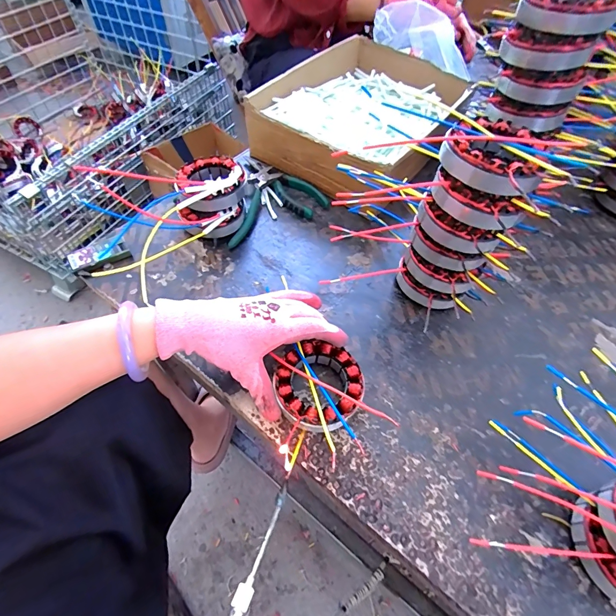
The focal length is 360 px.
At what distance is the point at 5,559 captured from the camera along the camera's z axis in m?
0.277

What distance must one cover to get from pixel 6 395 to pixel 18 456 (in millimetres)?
65

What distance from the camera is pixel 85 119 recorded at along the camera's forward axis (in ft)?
4.565

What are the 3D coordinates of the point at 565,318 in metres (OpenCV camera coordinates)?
(0.318, 0.013, 0.448)

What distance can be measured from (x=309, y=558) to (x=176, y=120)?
122.7cm

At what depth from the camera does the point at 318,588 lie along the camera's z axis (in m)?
0.723

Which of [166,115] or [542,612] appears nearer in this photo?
[542,612]

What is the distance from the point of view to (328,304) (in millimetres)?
434

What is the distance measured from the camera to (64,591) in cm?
31.6

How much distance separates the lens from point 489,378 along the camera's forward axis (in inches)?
15.41

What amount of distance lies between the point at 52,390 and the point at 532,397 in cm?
44.3

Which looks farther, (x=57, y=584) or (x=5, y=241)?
(x=5, y=241)

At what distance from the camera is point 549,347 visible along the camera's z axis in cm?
41.8

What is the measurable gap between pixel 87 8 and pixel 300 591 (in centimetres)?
182.5

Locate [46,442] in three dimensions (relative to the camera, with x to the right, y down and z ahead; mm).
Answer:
(-216, 111, 300)

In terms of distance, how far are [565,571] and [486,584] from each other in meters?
0.070

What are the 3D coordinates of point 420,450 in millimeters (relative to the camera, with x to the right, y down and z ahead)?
(108, 136, 347)

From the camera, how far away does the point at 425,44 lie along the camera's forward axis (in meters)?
0.617

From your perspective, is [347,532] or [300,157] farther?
[347,532]

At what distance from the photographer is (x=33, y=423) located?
29.1 centimetres

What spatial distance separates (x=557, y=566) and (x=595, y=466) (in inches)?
4.07

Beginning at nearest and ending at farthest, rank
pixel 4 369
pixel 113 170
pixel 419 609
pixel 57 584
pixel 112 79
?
1. pixel 4 369
2. pixel 57 584
3. pixel 419 609
4. pixel 113 170
5. pixel 112 79

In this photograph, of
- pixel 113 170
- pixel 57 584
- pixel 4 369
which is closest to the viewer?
pixel 4 369
